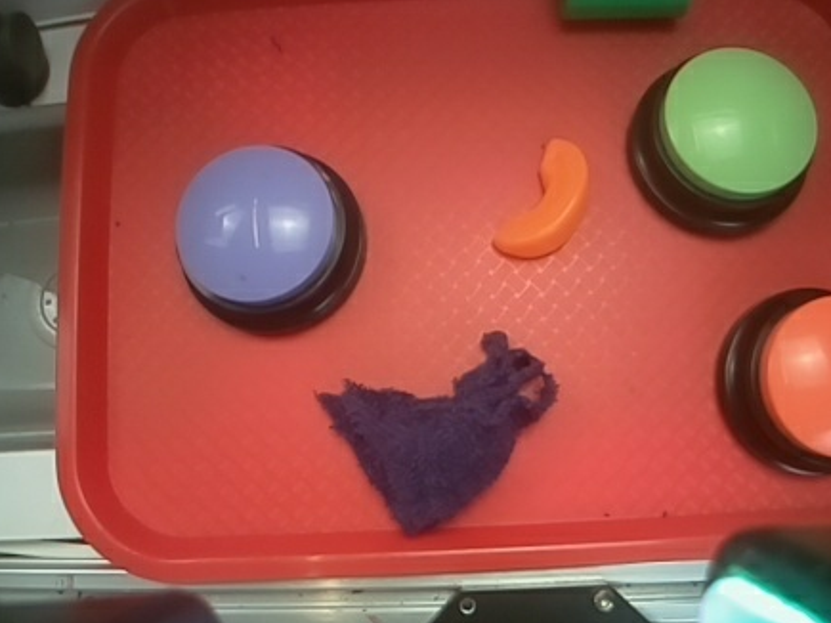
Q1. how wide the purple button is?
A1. Just about 80 millimeters.

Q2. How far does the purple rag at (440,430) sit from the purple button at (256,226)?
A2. Roughly 118 millimeters.

